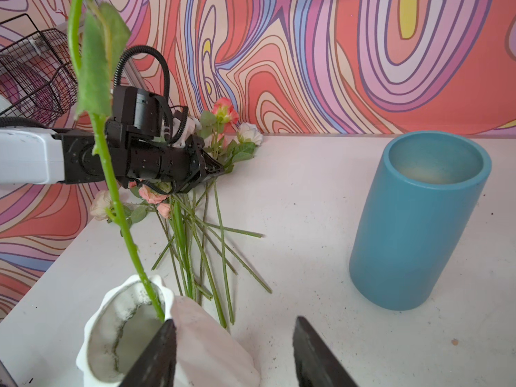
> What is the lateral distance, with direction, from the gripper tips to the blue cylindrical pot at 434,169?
right 19.0 centimeters
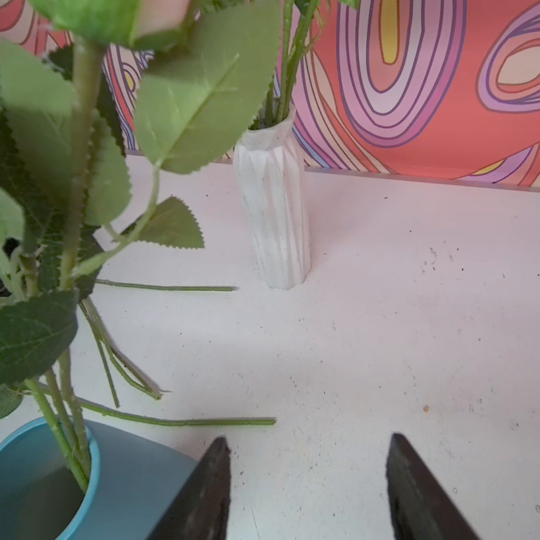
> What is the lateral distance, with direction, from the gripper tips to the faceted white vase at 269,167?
left 4.2 centimeters
